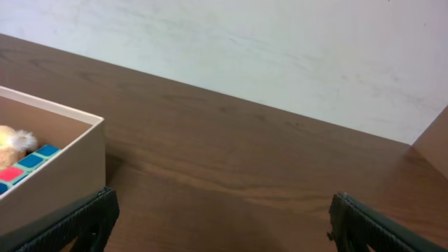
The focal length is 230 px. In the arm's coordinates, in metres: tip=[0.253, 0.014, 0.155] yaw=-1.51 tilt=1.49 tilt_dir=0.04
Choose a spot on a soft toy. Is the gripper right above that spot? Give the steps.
Soft toy: pixel (17, 141)
Where the gripper would land: below the picture
Gap right in the picture ≈ -0.196 m
Gap up in the picture ≈ 0.125 m
Picture right, in the arm's axes = (cos(yaw), sin(yaw)) = (cos(-1.51), sin(-1.51)) = (0.061, -0.998)
Picture up, in the arm's axes = (-sin(yaw), cos(yaw)) = (0.998, 0.061)
Move = gap right × picture right + gap up × picture up = -0.196 × (0.061, -0.998) + 0.125 × (0.998, 0.061) = (0.113, 0.203) m
Target = tip + move = (0.253, 0.014) + (0.113, 0.203) = (0.366, 0.217) m
Length of the move = √(0.113² + 0.203²) = 0.232 m
Lined up (within 0.02 m)? 0.232 ≥ 0.02, so no
